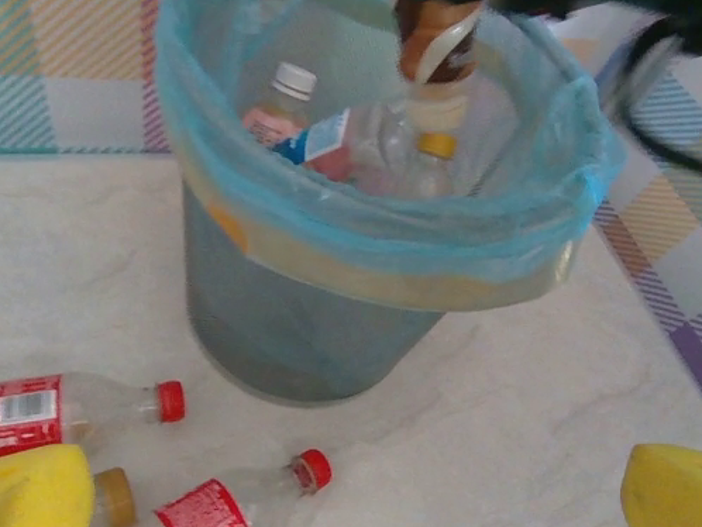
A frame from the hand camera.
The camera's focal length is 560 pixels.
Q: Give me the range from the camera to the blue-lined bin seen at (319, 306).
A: Somewhere near 33.2 centimeters.
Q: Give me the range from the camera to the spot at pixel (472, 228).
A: Somewhere near 25.1 centimeters.
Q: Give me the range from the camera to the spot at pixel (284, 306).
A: Somewhere near 34.3 centimeters.
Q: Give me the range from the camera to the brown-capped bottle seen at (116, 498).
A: Somewhere near 36.1 centimeters.
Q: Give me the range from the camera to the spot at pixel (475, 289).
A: Somewhere near 27.2 centimeters.
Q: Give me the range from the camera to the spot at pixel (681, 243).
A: Somewhere near 70.1 centimeters.
